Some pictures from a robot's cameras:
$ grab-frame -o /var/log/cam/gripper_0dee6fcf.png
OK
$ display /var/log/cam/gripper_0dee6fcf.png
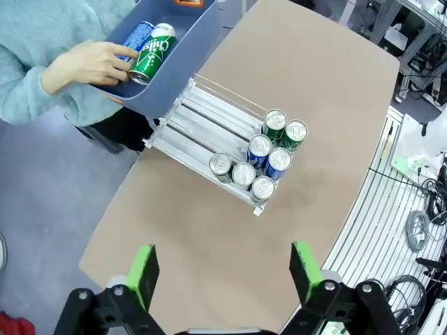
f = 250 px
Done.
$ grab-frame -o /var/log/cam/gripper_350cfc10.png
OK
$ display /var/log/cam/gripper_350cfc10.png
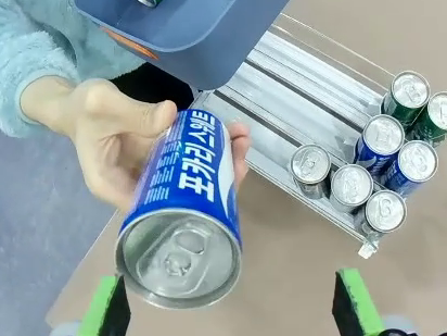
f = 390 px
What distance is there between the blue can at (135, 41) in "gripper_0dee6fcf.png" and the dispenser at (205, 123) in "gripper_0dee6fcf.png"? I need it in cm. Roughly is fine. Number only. 31
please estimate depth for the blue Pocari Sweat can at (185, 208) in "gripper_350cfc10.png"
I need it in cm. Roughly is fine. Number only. 17
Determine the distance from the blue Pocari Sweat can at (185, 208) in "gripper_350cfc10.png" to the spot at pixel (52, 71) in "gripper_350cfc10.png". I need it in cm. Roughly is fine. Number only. 25
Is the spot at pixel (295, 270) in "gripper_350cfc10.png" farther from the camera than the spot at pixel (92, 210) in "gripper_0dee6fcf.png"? nope
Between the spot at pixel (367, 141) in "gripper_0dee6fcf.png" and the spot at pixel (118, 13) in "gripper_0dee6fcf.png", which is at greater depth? spot at pixel (367, 141) in "gripper_0dee6fcf.png"
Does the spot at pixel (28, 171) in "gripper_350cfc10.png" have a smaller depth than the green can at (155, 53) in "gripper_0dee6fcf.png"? nope
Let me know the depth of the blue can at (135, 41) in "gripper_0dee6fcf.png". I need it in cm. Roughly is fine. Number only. 46
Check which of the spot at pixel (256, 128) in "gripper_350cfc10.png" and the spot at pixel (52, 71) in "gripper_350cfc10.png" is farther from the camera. spot at pixel (256, 128) in "gripper_350cfc10.png"
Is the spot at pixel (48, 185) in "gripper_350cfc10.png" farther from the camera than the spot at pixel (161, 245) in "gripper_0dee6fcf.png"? yep
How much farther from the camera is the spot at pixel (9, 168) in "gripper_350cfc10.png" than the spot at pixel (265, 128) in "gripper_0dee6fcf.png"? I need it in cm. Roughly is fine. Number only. 118
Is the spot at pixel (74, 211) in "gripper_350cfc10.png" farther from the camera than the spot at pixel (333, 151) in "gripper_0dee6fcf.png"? yep
